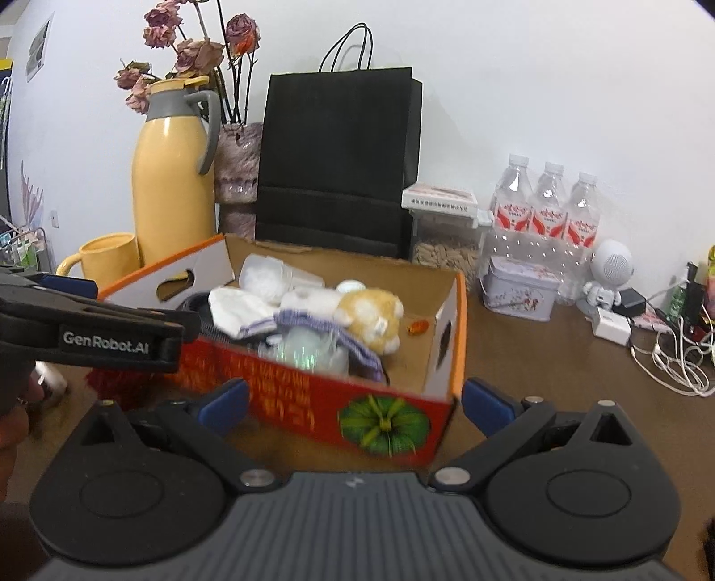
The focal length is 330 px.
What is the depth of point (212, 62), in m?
0.399
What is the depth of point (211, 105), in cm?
36.9
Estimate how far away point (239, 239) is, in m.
0.439
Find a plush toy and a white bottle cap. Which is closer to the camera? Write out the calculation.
Plush toy: at (371, 313), depth ≈ 25.8 cm
White bottle cap: at (515, 160), depth ≈ 44.9 cm
Depths: 25.8 < 44.9
Closer: plush toy
